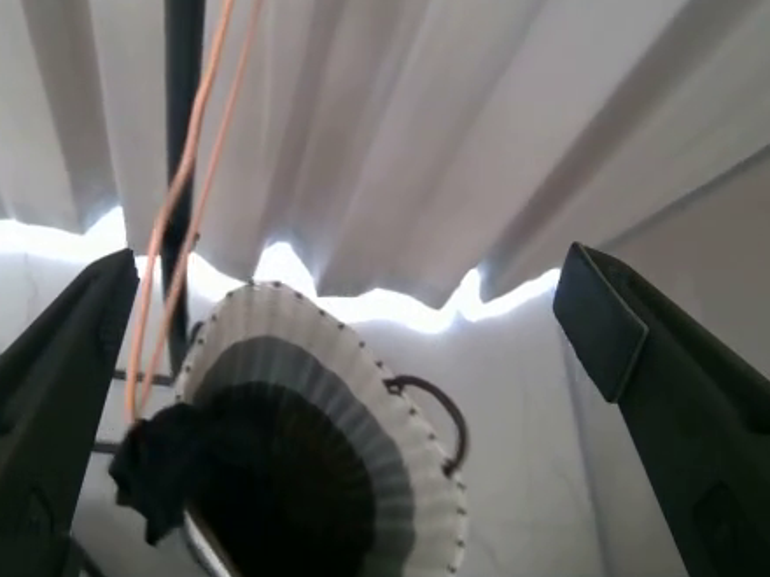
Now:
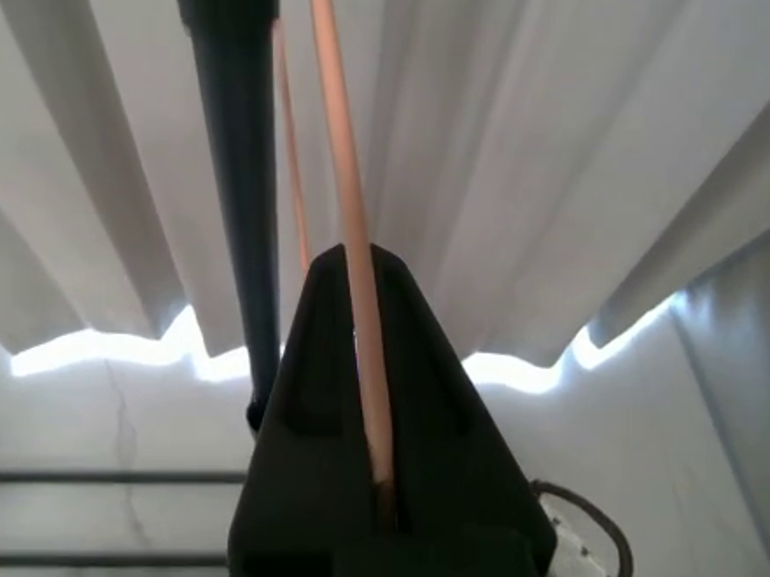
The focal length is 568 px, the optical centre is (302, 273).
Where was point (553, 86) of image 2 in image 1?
[469, 34]
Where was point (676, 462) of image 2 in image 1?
[531, 414]
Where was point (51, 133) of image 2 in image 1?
out of view
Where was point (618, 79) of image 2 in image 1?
[523, 38]
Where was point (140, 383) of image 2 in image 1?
[55, 278]
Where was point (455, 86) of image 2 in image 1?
[388, 19]
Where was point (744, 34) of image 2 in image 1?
[624, 17]
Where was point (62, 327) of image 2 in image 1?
out of view
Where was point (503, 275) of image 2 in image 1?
[408, 215]
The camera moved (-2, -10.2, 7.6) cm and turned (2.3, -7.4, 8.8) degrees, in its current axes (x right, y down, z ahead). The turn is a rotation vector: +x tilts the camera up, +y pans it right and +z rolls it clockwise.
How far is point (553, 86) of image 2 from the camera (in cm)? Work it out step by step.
In image 1: (469, 34)
Lens distortion: small
Without the rotation = (469, 34) rotated by (-2.3, 7.4, -8.8) degrees = (510, 22)
Parallax in y = 22 - 86 = -64 px
Pixels from centre = 22 - 273 = -251 px
Depth = (focal length * move down - pixels from centre * move ahead) / parallax = (568 * (-10.2) - (-251) * 7.6) / (-64) = (-5793.6 - (-1907.6)) / (-64) = -3886 / (-64) = 60.7 cm
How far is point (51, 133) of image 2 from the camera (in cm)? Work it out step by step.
In image 1: out of view, so can't triangulate
Depth by eye: about 69.1 cm
